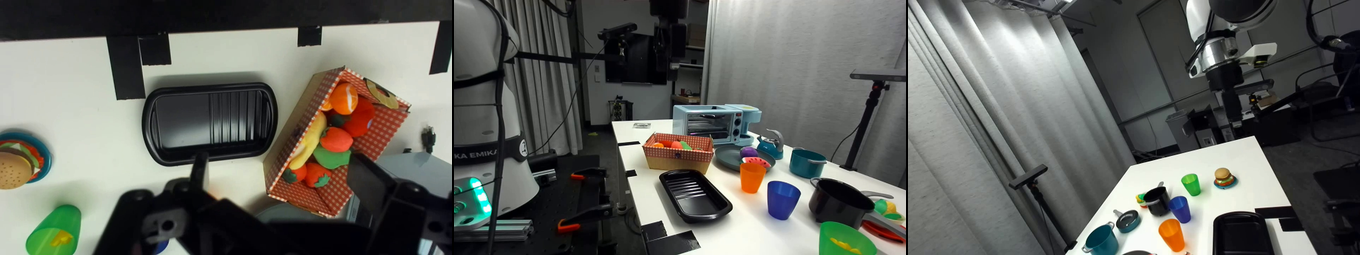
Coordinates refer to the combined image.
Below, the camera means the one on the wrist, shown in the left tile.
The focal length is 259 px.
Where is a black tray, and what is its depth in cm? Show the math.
Position in the image: (208, 120)
Edge pixels: (142, 128), (278, 120)
Apparent span = √((278 − 142)² + (128 − 120)²) = 136 px
True span ≈ 25.8 cm
Distance = focal length × true span / apparent span = 259 × 25.8 / 136 = 49.1 cm
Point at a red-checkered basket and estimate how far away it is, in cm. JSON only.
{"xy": [385, 128], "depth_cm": 50.8}
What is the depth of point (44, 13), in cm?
39.2
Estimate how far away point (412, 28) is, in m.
0.535
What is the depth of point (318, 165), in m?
0.562
